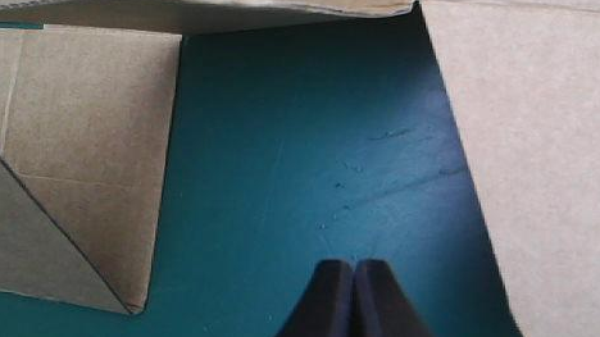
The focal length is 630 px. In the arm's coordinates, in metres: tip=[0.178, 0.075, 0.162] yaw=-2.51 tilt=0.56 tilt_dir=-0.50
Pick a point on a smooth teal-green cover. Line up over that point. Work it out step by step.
Smooth teal-green cover: at (316, 150)
Spot straight below the gripper: (422, 271)
Error right in the image ≈ -0.039 m
Error up in the image ≈ 0.043 m
Image right, in the arm's axes = (cos(yaw), sin(yaw)) = (cos(-2.51), sin(-2.51)) = (-0.807, -0.590)
Image up, in the arm's axes = (-sin(yaw), cos(yaw)) = (0.590, -0.807)
Move = error right * image right + error up * image up = -0.039 * (-0.807, -0.590) + 0.043 * (0.590, -0.807) = (0.057, -0.012) m
New position = tip + move = (0.178, 0.075) + (0.057, -0.012) = (0.235, 0.063) m
Length of the move = sqrt(0.057^2 + (-0.012)^2) = 0.058 m
Already lined up (within 0.02 m)? 0.058 >= 0.02, so no
